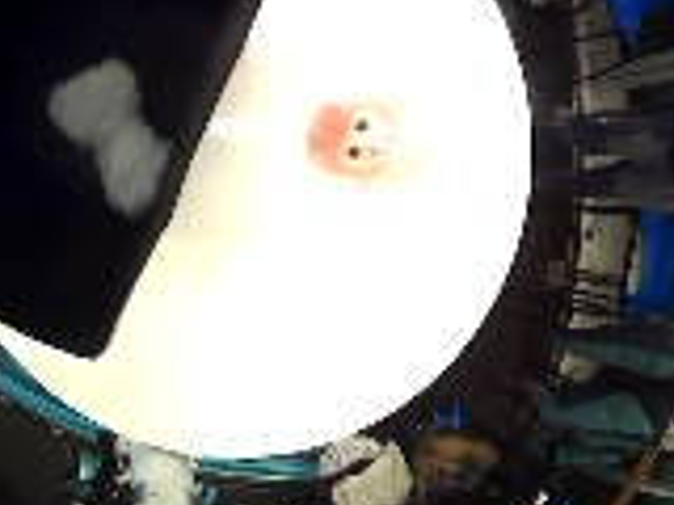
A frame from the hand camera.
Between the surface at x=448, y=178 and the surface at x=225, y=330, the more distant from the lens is the surface at x=448, y=178.
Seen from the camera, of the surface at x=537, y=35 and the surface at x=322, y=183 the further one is the surface at x=537, y=35.
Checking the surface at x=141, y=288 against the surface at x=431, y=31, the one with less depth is the surface at x=141, y=288.
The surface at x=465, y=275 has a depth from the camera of 0.586 m.
